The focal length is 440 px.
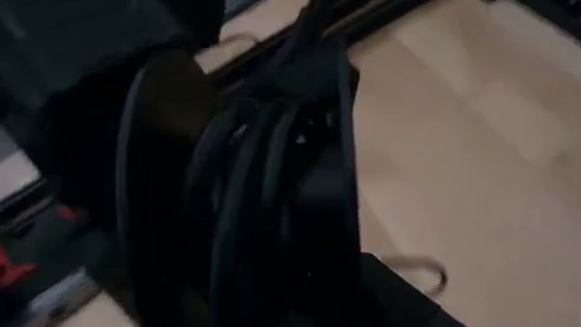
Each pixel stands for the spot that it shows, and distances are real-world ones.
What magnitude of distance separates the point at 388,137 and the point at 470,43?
0.139 metres

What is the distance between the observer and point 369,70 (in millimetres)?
484

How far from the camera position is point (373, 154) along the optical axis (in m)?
0.415

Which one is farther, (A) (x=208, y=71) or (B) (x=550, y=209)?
(A) (x=208, y=71)

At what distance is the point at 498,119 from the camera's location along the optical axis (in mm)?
382

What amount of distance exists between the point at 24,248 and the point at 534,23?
1.886 feet

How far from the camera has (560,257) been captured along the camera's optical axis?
29.5 centimetres

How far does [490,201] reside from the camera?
341 mm

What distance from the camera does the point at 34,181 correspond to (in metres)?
0.570

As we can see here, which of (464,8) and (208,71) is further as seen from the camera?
(208,71)

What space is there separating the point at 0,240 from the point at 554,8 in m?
0.632

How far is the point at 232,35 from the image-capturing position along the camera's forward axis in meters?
0.604

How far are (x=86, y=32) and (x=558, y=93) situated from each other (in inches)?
15.11

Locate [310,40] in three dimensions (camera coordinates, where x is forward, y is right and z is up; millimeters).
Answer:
(499, 24, 137)

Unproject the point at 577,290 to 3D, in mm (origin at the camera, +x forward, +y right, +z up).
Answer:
(279, 198, -87)

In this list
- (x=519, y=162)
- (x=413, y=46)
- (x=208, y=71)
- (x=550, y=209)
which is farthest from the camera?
(x=208, y=71)

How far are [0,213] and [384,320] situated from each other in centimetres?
61.3

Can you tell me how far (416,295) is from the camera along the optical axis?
7.7 centimetres

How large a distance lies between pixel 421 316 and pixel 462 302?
0.885 feet

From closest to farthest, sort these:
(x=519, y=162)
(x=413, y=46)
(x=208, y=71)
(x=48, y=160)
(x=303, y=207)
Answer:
(x=303, y=207), (x=48, y=160), (x=519, y=162), (x=413, y=46), (x=208, y=71)

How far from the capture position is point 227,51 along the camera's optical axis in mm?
580

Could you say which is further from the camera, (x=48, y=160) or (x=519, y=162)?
(x=519, y=162)

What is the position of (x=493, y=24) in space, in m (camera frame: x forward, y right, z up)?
(0.451, 0.213, 0.145)
